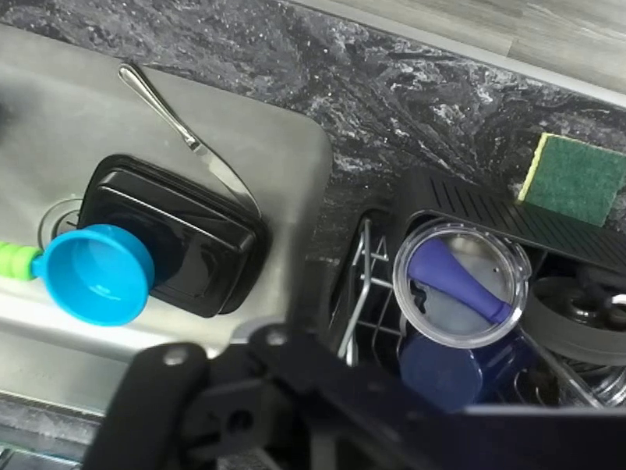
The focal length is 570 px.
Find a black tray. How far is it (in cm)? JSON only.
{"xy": [192, 223], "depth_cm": 63.9}
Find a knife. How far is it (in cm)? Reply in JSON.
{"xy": [181, 129], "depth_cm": 63.9}
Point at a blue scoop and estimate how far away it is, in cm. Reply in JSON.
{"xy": [100, 273], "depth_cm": 64.5}
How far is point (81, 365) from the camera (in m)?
0.76
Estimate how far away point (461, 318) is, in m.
0.36
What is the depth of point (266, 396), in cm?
11.3
